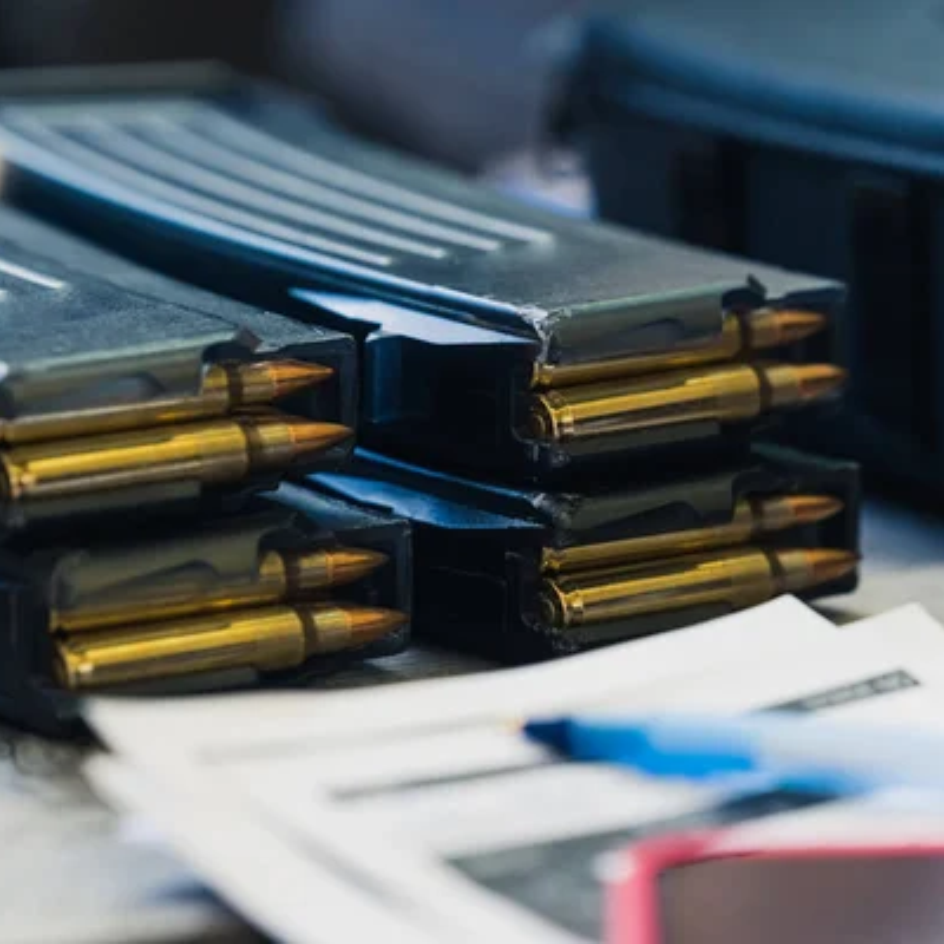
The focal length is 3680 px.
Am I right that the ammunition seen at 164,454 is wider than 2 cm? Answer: No
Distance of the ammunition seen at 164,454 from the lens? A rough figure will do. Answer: Estimated at 56 cm.
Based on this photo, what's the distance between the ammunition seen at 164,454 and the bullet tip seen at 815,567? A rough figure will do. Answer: Close to 13 cm.
